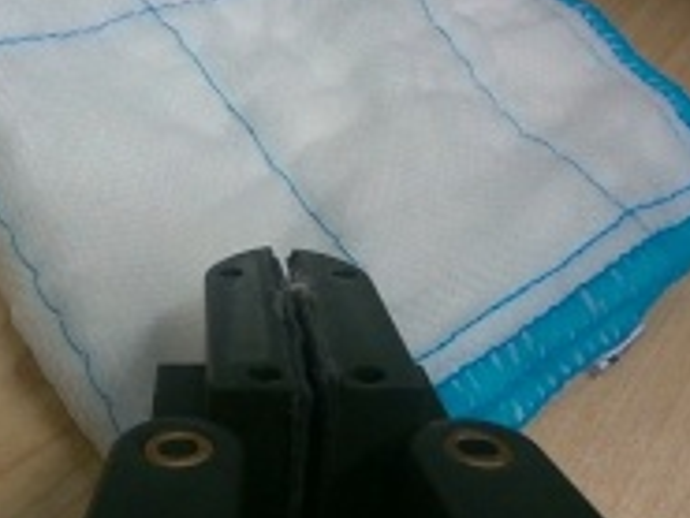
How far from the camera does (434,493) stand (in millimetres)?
67

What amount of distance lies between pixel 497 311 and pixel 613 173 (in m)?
0.05

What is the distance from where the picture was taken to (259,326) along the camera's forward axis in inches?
3.33

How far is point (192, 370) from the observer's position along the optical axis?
0.284 ft

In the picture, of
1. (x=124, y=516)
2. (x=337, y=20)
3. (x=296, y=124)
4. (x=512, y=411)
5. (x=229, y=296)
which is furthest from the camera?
(x=337, y=20)

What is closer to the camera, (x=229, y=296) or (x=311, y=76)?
(x=229, y=296)

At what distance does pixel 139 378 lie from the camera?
9.3cm

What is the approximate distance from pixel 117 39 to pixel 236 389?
7.9 centimetres

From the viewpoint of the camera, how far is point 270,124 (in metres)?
0.13

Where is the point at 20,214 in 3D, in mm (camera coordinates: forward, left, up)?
(99, 42, 6)

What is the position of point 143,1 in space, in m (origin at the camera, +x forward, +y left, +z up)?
(0.140, 0.035, 0.045)

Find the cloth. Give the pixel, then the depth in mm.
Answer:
(255,87), 141 mm

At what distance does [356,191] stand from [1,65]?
0.186 ft

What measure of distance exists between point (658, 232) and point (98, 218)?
10.2cm

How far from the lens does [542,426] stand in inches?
4.69

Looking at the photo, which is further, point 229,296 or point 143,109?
point 143,109

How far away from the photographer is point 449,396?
10.7cm

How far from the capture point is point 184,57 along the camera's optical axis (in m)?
0.14
